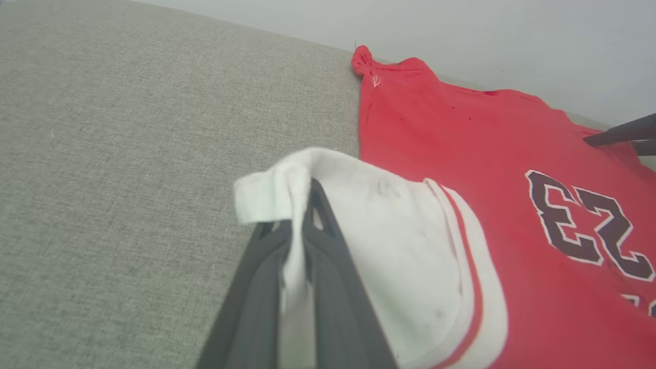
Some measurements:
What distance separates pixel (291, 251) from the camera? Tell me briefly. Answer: 7.7 cm or so.
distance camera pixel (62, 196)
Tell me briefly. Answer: 15.6 cm, roughly.
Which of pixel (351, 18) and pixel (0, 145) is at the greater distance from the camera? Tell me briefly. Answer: Pixel (351, 18).
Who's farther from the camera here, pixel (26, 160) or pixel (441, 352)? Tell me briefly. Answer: That's pixel (26, 160).
